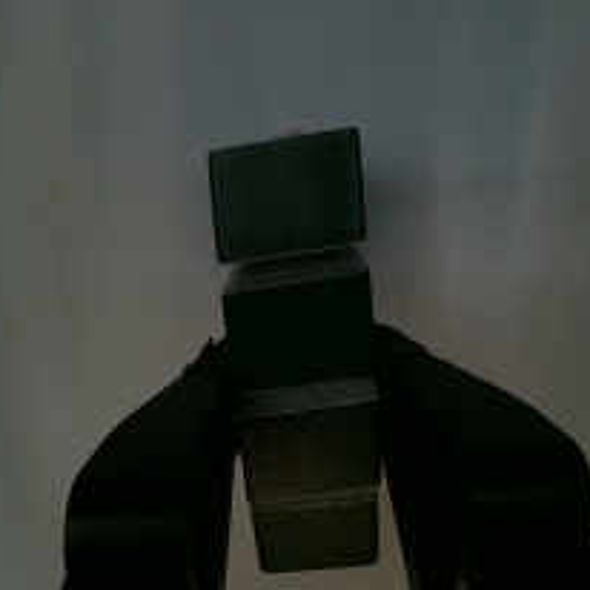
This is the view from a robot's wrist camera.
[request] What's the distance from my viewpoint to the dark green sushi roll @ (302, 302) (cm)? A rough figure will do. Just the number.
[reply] 9
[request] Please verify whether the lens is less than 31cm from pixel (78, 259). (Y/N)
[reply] Y.
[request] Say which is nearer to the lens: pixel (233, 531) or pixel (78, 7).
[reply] pixel (78, 7)
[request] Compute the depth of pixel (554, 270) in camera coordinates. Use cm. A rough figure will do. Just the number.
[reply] 15
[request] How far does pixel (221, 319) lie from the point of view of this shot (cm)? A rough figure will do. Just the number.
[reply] 16
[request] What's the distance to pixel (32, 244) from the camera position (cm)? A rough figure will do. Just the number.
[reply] 16
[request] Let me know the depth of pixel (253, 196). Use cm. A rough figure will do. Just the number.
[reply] 10
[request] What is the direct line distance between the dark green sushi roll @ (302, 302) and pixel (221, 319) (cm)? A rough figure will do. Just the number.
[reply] 7
